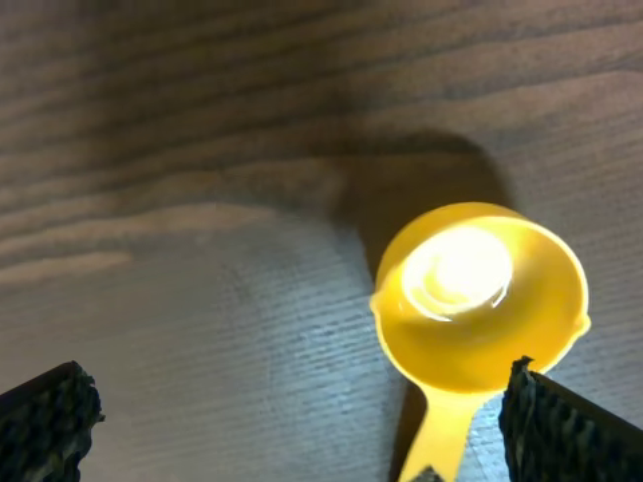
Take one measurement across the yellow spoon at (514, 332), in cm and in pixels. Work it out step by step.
Actual size ≈ 6.3 cm
Opposite edges: (385, 353), (588, 320)
Size in pixels = √((588 − 385)² + (353 − 320)²) = 206 px
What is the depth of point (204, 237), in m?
0.167
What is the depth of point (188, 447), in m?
0.187
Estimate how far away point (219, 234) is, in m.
0.166
